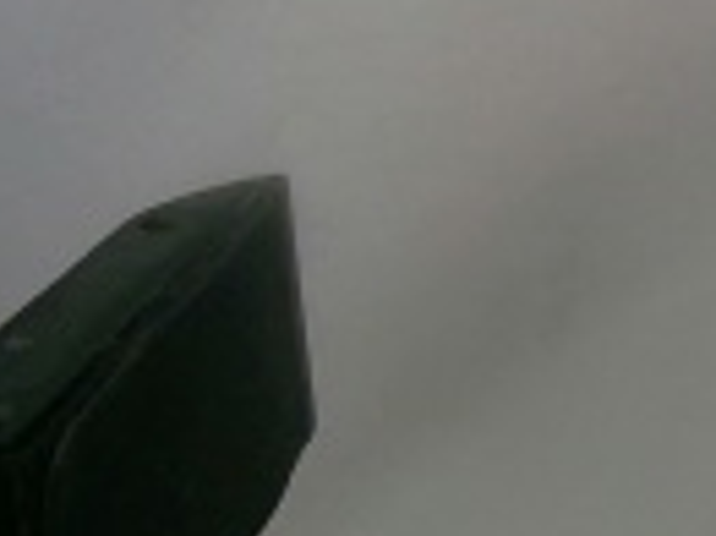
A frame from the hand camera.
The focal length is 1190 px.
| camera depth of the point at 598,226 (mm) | 181 |
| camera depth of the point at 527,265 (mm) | 185 |
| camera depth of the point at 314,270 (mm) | 193 |
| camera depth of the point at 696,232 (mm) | 178 |
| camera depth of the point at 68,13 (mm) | 190 |
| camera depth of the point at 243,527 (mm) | 93 |
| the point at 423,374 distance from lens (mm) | 194 |
